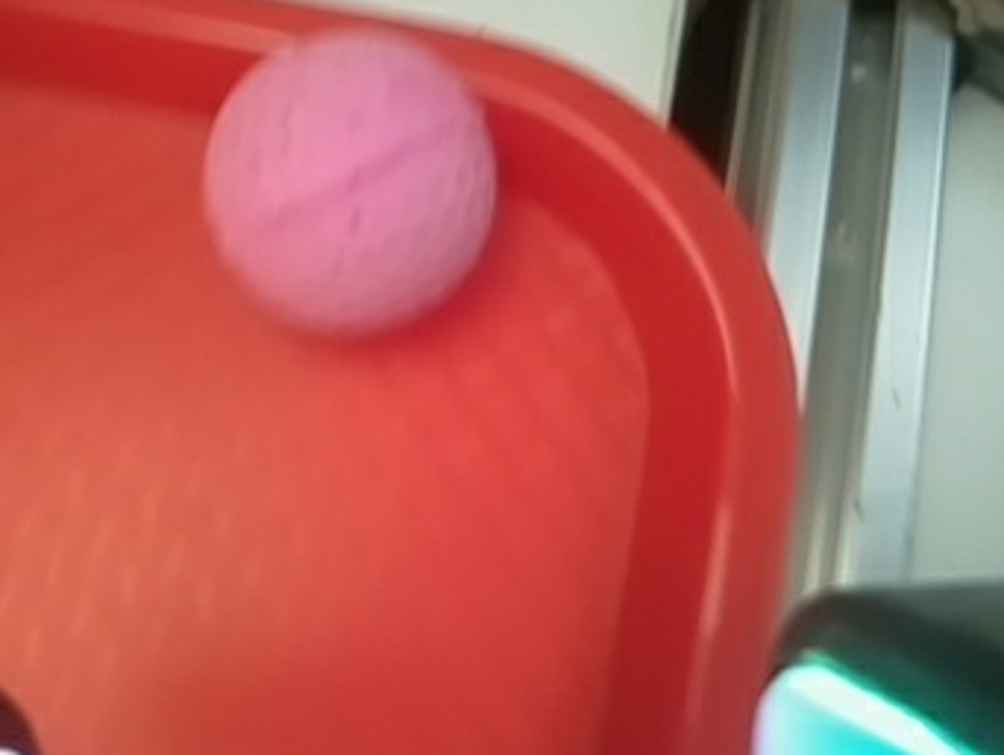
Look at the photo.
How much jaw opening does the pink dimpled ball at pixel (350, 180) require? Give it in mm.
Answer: 39 millimetres
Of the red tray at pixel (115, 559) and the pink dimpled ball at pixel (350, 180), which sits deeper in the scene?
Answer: the red tray
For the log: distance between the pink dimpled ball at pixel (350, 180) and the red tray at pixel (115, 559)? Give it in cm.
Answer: 7.0 centimetres
